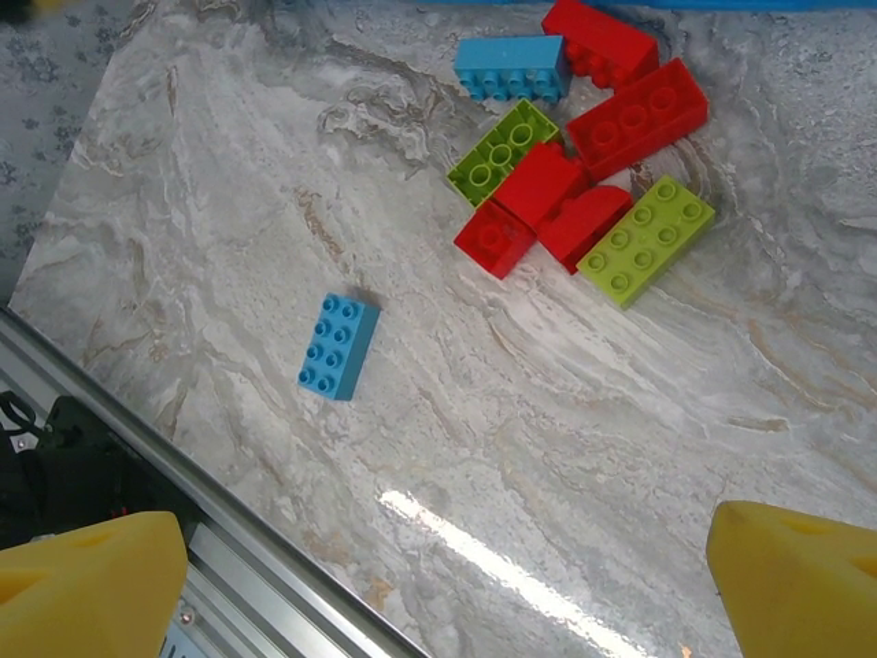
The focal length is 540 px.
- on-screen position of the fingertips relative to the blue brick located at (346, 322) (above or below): below
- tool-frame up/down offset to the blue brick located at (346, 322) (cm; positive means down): 6.9
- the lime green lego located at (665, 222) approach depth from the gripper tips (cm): 19.2
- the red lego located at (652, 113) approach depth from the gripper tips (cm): 22.6
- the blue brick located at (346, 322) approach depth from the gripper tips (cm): 23.9
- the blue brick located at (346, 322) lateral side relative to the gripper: left
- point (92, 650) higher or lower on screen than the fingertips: lower
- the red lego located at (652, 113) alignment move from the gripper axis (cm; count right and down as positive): [11.0, -5.6]
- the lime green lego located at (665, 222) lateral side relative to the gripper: right
